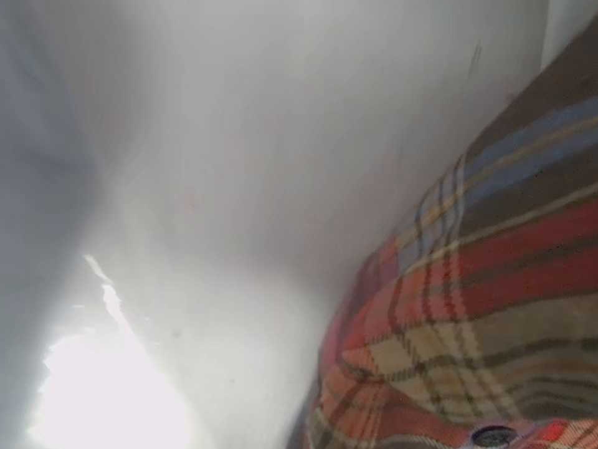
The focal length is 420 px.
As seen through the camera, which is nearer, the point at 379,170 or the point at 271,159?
the point at 271,159

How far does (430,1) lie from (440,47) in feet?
0.043

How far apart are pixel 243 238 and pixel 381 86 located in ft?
0.185

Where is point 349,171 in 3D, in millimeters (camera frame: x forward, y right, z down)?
(136, 13, -14)

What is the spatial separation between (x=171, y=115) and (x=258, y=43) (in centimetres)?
2.6

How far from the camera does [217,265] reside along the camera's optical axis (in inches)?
4.57

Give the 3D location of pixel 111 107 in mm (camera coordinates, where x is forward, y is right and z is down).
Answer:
(90, -42, -25)

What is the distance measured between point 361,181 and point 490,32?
0.193ft

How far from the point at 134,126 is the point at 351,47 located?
6.1 cm

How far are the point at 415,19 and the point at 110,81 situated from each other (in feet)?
0.285

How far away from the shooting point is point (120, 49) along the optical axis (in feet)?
0.289

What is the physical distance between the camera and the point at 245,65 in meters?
0.105

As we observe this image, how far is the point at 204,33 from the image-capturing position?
0.321 feet

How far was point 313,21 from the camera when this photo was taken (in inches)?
4.46

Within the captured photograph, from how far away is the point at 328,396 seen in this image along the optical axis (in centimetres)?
13.5

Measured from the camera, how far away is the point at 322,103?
122mm

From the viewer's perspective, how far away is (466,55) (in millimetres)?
152

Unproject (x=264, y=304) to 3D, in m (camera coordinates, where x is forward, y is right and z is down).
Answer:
(0.131, -0.011, 0.024)

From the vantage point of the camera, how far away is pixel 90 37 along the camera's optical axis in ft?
0.276
